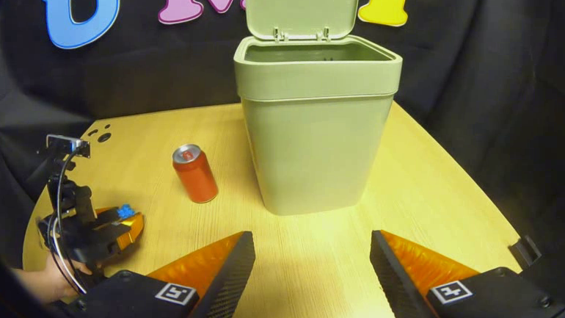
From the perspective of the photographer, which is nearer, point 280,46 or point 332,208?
point 280,46

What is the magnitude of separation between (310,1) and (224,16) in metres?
0.245

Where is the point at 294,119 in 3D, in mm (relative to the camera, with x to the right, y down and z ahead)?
(13, -50, 259)

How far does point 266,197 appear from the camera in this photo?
372 millimetres

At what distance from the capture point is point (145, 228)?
376mm

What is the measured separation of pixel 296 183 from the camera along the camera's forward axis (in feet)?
1.108

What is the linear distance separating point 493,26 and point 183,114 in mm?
1027

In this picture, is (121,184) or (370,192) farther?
(121,184)

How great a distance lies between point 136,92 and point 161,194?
1.310 ft

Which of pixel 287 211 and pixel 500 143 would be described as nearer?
pixel 287 211

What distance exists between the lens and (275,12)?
0.310m

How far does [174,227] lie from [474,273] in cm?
42.9

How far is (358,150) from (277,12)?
276 mm

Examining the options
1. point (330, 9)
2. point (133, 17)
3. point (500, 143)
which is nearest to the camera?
point (330, 9)

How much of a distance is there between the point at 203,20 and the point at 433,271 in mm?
613

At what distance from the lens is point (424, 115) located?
31.05 inches

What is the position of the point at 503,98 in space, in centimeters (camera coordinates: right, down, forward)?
(67.1, -19.4, 45.8)

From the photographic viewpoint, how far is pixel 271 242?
357mm

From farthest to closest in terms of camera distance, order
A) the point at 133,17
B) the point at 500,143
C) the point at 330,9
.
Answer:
the point at 500,143, the point at 133,17, the point at 330,9

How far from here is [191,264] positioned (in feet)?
0.356

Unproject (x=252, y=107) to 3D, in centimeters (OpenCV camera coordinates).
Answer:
(-3.4, -6.3, 25.2)

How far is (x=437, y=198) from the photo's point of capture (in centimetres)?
38.9

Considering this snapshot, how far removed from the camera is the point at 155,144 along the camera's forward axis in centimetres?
57.6
